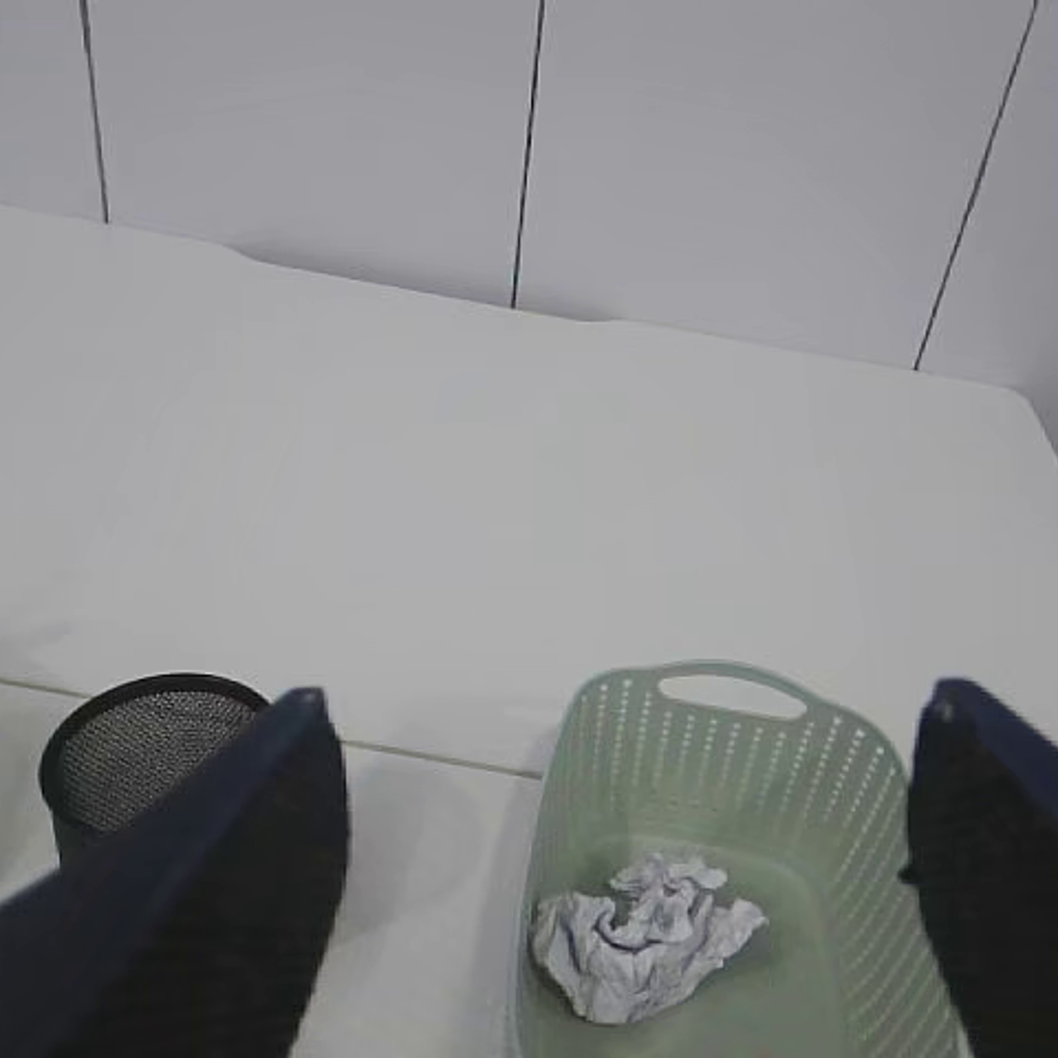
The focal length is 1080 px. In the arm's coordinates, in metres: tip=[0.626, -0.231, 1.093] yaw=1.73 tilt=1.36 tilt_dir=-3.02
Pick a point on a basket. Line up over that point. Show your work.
Basket: at (792, 805)
Where the gripper would land: below the picture
Offset right in the picture: about 0.136 m
Offset up in the picture: about 0.240 m
Picture right, in the arm's axes = (cos(yaw), sin(yaw)) = (cos(1.73), sin(1.73)) = (-0.159, 0.987)
Picture up, in the arm's axes = (-sin(yaw), cos(yaw)) = (-0.987, -0.159)
Move = offset right * picture right + offset up * picture up = 0.136 * (-0.159, 0.987) + 0.240 * (-0.987, -0.159) = (-0.259, 0.096) m
Target = tip + move = (0.626, -0.231) + (-0.259, 0.096) = (0.367, -0.135) m
Distance to move = sqrt((-0.259)^2 + 0.096^2) = 0.276 m
Lined up before moving (within 0.02 m)? 0.276 >= 0.02, so no
